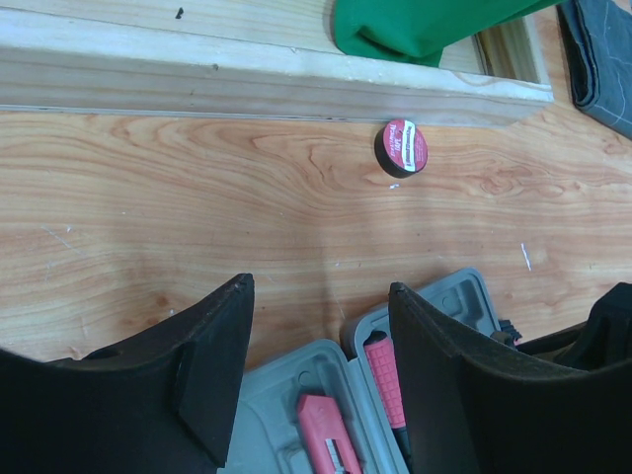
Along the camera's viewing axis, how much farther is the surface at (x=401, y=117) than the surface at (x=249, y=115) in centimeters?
Around 5.4 cm

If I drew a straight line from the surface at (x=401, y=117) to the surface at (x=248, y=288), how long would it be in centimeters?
Around 20.7 cm

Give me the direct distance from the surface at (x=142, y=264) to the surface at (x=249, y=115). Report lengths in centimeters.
Around 10.9 cm

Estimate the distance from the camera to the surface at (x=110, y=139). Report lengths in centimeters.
Around 20.1 cm

